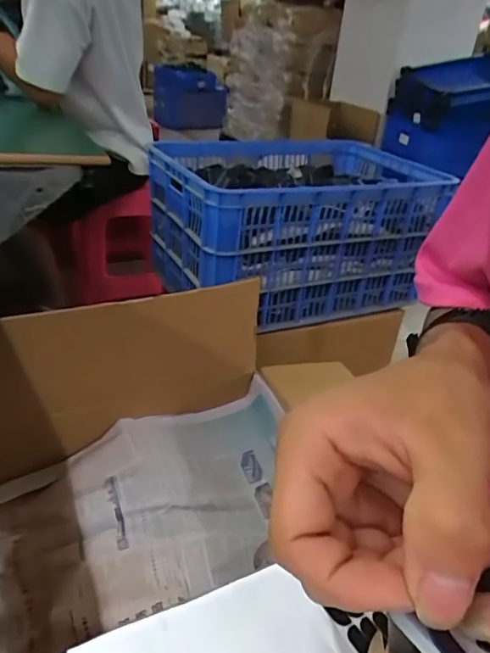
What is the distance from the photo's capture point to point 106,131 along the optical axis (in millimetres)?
1594

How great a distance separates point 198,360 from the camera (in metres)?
0.835

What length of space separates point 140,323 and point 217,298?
0.427 feet

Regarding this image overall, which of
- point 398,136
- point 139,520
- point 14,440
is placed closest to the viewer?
point 139,520

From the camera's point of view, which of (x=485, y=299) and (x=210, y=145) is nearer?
(x=485, y=299)

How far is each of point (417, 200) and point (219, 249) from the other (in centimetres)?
43.0

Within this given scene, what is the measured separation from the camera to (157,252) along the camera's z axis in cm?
115.6

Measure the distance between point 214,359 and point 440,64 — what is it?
235.4cm

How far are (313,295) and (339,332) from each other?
0.112m

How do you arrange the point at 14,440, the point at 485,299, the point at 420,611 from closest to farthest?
the point at 420,611 < the point at 485,299 < the point at 14,440

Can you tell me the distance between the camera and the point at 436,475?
0.149 m

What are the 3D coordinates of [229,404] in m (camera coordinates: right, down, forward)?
(-0.029, 0.145, 0.905)

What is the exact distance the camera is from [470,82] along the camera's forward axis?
8.017ft

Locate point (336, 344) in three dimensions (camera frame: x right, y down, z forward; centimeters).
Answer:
(19.7, 3.9, 106.0)

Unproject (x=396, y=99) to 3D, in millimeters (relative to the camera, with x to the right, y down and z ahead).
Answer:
(796, -1193, 2581)

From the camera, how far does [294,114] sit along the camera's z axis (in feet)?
8.922

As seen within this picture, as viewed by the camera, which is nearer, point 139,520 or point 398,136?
point 139,520

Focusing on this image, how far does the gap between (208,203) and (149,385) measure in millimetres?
324

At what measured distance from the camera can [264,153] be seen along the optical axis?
1.211 meters

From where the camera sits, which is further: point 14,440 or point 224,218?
point 224,218

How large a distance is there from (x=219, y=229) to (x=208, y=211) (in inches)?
1.66

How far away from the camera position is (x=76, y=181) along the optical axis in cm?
87.3

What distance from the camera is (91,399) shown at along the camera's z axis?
790 millimetres
